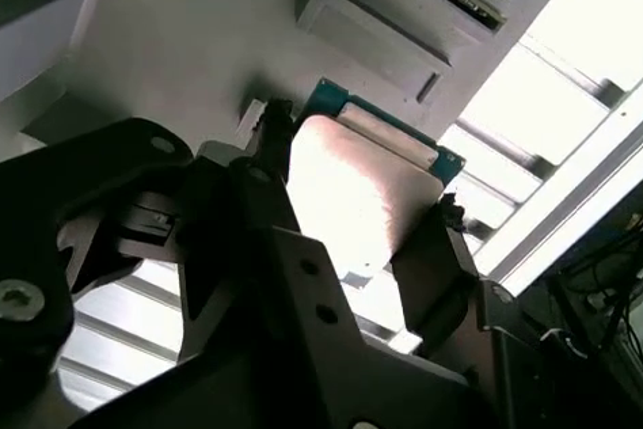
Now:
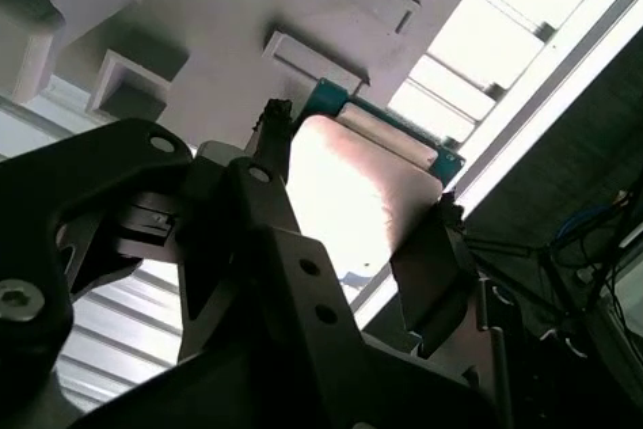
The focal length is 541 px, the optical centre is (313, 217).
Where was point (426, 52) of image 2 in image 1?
[455, 120]
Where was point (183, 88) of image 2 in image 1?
hidden
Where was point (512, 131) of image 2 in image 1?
[560, 214]
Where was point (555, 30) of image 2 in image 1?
[626, 93]
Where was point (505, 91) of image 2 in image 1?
[553, 167]
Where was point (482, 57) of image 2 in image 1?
[526, 124]
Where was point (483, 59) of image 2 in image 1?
[527, 125]
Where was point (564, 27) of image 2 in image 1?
[640, 89]
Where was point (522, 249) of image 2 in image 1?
hidden
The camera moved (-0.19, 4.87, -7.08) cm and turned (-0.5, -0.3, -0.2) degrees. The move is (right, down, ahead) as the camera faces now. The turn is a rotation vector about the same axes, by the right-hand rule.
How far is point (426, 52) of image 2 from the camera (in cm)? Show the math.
In image 1: (455, 120)
Lens distortion: small
Corrected for the turn = (455, 120) rotated by (0.5, 0.3, 0.2) degrees = (459, 115)
Parallax in y = 115 - 52 = 63 px
Pixels from centre = 115 - 217 = -102 px
Depth = (focal length * move down - pixels from centre * move ahead) / parallax = (541 * 4.87 - (-102) * (-7.08)) / 63 = (2634.67 - 722.16) / 63 = 1912.51 / 63 = 30.4 cm
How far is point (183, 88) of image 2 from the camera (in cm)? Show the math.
In image 1: hidden, so can't triangulate
Depth by eye ≈ 30.6 cm
